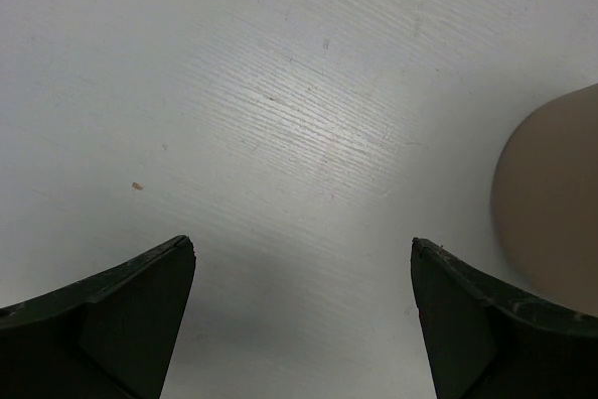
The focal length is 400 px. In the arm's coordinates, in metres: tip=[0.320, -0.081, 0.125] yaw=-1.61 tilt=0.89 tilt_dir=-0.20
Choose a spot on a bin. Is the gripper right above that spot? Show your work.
Bin: at (579, 209)
Going straight down, the gripper lands at: (274, 226)
Offset right in the image ≈ 0.147 m
Offset up in the image ≈ 0.014 m
Image right, in the arm's axes = (cos(yaw), sin(yaw)) = (cos(-1.61), sin(-1.61)) = (-0.039, -0.999)
Image up, in the arm's axes = (-sin(yaw), cos(yaw)) = (0.999, -0.039)
Move = offset right × image right + offset up × image up = 0.147 × (-0.039, -0.999) + 0.014 × (0.999, -0.039) = (0.008, -0.147) m
Goal = tip + move = (0.320, -0.081) + (0.008, -0.147) = (0.328, -0.228) m
Distance to move = √(0.008² + (-0.147)²) = 0.147 m
Lined up (within 0.02 m)? 0.147 ≥ 0.02, so no
